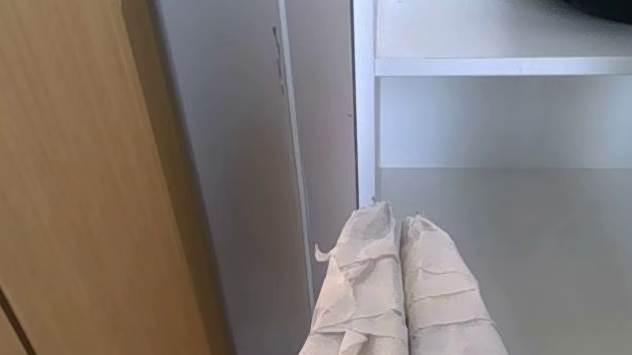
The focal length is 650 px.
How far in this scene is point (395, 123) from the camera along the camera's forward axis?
1.237 meters

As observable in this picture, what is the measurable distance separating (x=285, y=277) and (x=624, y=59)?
0.387 m

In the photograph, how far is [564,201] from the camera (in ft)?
3.873

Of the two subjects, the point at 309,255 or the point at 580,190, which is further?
the point at 580,190

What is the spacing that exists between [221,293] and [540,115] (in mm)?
781

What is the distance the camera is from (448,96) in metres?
1.194

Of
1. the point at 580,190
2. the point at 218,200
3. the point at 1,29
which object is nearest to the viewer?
the point at 1,29

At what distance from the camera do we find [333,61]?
526 millimetres

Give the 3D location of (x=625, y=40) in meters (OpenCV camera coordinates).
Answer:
(0.303, -0.132, 0.647)

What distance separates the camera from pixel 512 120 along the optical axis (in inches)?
47.76

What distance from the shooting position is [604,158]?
1241 mm

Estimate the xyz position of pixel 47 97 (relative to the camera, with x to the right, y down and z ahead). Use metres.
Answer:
(-0.163, -0.048, 0.408)

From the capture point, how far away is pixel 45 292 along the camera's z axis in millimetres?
510

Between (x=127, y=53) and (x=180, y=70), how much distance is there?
0.134m

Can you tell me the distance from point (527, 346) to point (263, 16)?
2.121ft

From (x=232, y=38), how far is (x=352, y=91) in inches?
4.11

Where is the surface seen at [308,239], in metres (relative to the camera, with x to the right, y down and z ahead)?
(-0.007, 0.061, 0.623)

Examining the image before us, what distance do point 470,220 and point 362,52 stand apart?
0.590 metres

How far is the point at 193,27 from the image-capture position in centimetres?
50.3

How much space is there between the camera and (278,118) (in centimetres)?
54.3

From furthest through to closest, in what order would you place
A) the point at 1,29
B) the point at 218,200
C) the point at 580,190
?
the point at 580,190 > the point at 218,200 > the point at 1,29

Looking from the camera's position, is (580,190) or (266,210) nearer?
(266,210)

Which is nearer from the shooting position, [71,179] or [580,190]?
[71,179]
